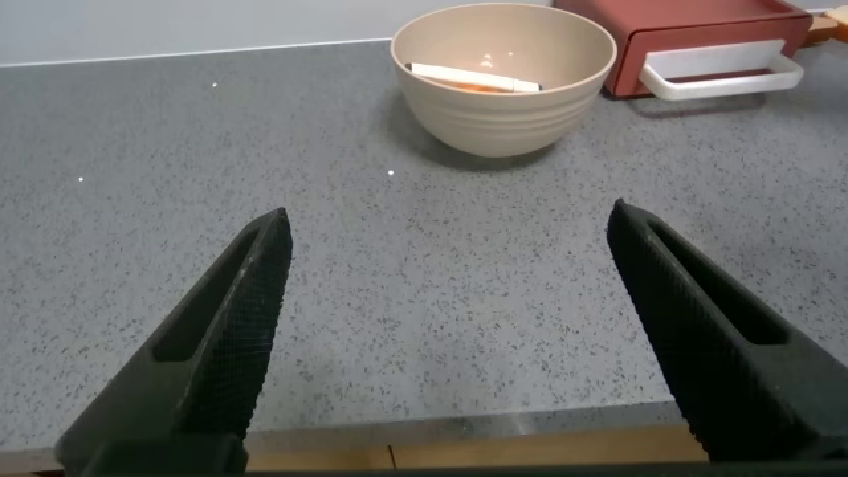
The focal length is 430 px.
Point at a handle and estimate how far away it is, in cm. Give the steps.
Pixel: (740, 57)
Edge pixels: (640, 79), (794, 63)
Size in pixels = √((794 − 640)² + (79 − 63)²) = 155 px
Real size ≈ 15.8 cm
Distance = focal length × real size / size in pixels = 430 × 15.8 / 155 = 43.8 cm
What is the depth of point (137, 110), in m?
0.51
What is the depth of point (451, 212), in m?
0.37
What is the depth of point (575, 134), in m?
0.45
